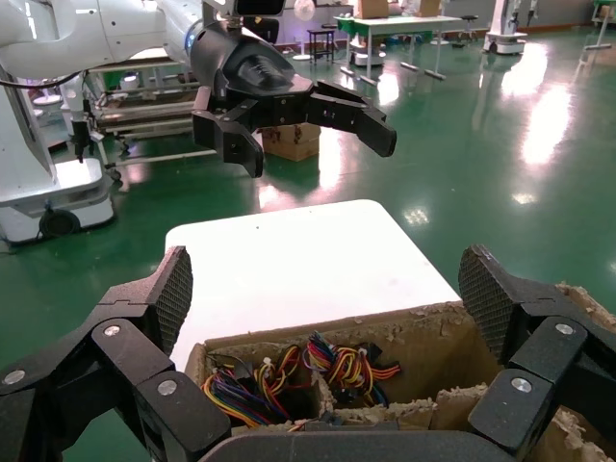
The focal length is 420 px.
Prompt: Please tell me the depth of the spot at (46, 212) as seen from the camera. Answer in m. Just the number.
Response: 2.188

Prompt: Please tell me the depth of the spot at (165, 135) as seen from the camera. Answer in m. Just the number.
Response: 3.801

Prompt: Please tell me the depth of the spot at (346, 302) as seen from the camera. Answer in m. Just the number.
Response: 0.858

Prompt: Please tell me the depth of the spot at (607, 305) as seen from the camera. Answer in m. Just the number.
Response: 1.787

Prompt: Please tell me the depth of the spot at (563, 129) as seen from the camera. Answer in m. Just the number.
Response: 3.466

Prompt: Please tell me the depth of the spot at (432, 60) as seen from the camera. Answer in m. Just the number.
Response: 5.838

